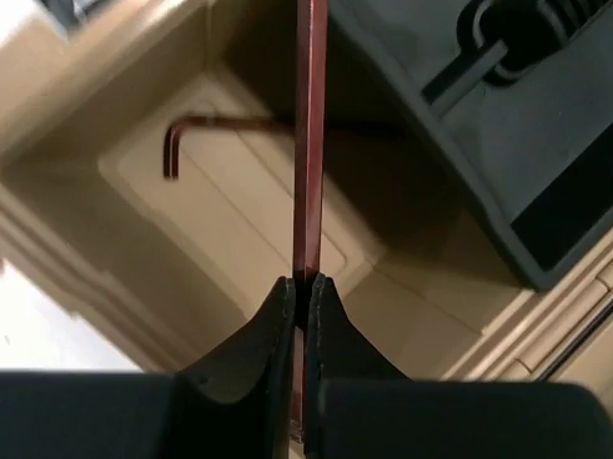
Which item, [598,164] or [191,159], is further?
[191,159]

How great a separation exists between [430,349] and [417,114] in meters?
0.130

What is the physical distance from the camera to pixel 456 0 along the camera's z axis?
253 millimetres

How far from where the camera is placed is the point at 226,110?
1.158 feet

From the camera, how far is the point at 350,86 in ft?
1.208

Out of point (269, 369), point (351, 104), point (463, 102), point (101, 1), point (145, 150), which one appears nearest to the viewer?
point (269, 369)

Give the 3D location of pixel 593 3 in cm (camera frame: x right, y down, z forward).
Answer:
(13.1, -10.3, 21.6)

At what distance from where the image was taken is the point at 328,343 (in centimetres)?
9.2

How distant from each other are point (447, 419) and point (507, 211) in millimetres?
268

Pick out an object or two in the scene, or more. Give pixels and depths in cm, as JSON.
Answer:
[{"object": "black tray", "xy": [577, 89], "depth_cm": 27.6}, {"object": "dark red hex key", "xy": [312, 114], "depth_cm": 13.4}, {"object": "box floor", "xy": [205, 211], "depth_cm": 36.1}]

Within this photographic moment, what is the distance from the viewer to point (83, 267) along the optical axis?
0.195 meters

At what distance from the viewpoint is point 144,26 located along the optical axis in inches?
7.22

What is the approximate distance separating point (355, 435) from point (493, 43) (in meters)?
0.253

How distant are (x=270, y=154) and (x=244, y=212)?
0.048m

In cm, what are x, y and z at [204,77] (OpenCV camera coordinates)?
(-7.1, -10.6, 34.4)

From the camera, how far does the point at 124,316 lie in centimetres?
19.8

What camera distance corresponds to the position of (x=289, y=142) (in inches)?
14.44

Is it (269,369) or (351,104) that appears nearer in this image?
(269,369)
